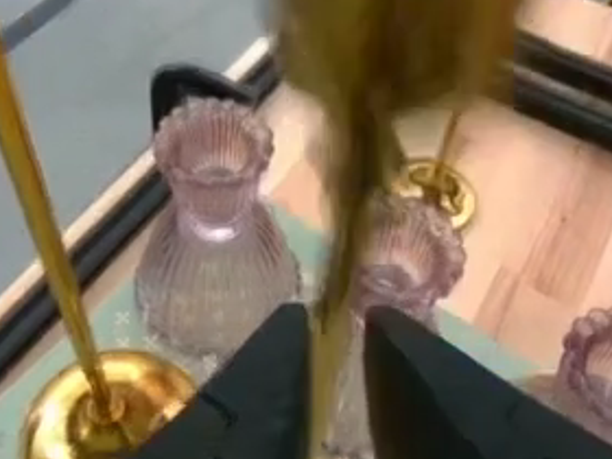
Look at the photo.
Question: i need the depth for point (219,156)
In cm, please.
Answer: 23.3 centimeters

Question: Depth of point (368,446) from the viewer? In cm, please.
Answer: 26.1 centimeters

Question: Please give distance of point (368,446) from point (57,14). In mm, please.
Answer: 1868 millimeters

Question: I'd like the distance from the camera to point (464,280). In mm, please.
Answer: 472 millimeters

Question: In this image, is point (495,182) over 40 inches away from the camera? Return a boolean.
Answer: false

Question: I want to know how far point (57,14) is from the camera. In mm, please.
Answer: 1864 millimeters

